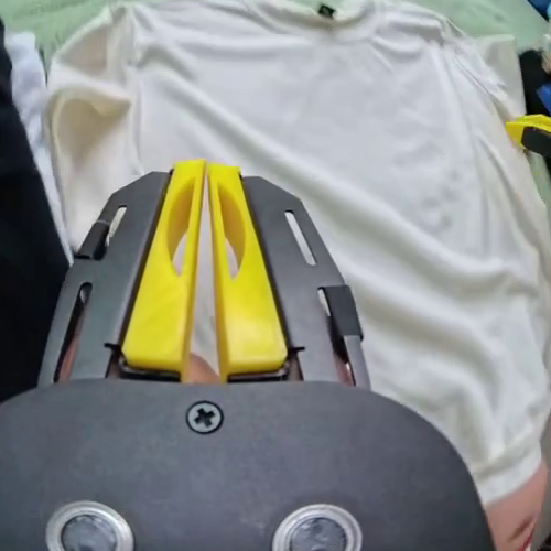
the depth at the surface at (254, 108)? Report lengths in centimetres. Roughly 23.6 centimetres
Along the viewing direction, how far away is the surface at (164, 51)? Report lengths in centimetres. Roughly 21.7 centimetres
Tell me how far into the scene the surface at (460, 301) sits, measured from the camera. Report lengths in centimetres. Roughly 27.9 centimetres
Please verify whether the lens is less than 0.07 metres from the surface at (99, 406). Yep
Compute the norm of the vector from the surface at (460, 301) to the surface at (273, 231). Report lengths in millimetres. Roughly 260 millimetres
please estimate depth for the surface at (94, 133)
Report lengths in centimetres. Roughly 17.8 centimetres
